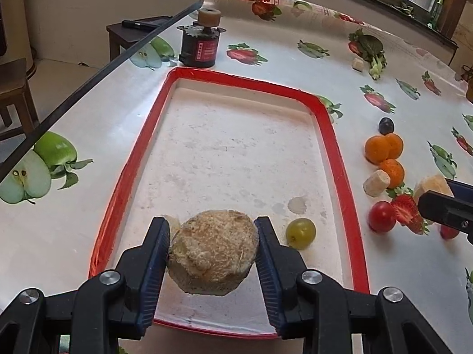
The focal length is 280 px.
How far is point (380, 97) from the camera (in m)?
0.461
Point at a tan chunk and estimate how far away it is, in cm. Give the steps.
Location: (211, 252)
Edges: (169, 254), (257, 251)
Apparent size = √((257 − 169)² + (254 − 251)²) = 88 px
Real size ≈ 3.3 cm
Distance from the camera = focal length × real size ÷ apparent size = 280 × 3.3 ÷ 88 = 10.5 cm
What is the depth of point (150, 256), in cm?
8.8
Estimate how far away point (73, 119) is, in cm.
27.2
